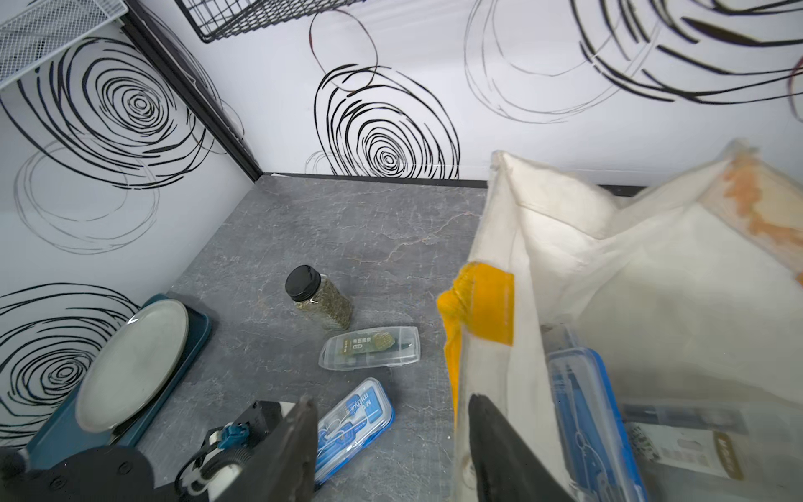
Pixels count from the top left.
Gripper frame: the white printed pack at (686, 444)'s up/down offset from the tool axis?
Down: 9.4 cm
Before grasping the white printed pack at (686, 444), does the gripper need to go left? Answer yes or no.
No
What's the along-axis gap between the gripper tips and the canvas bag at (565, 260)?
10.3 cm
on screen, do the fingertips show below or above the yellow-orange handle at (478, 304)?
Below
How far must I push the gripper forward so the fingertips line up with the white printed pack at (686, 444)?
4.7 cm
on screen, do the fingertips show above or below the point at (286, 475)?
Above
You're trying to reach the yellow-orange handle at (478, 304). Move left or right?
Right
